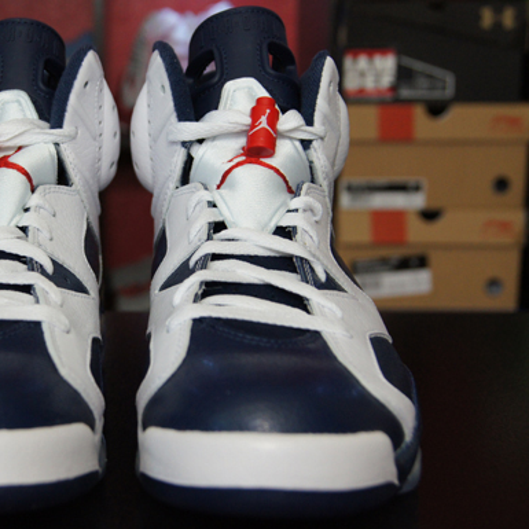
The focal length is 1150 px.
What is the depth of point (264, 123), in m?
0.481
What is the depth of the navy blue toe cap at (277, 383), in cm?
41.8
